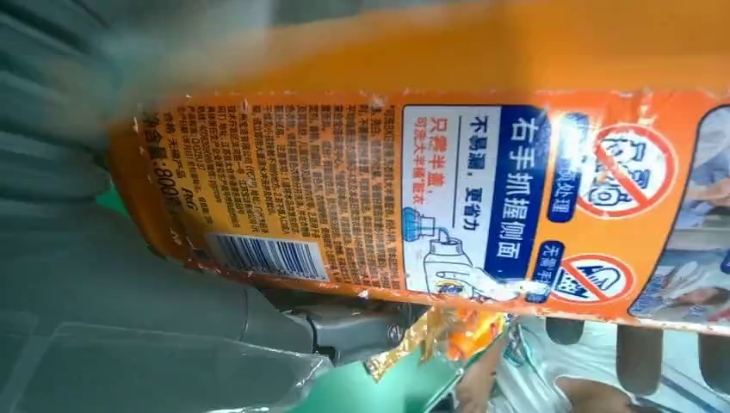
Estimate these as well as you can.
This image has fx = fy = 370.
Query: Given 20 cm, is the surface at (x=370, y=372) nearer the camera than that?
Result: Nope
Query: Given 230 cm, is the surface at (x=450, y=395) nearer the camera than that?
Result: Yep
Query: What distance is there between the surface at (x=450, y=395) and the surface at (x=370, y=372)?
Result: Going straight from the surface at (x=450, y=395) to the surface at (x=370, y=372) covers 53.1 cm.
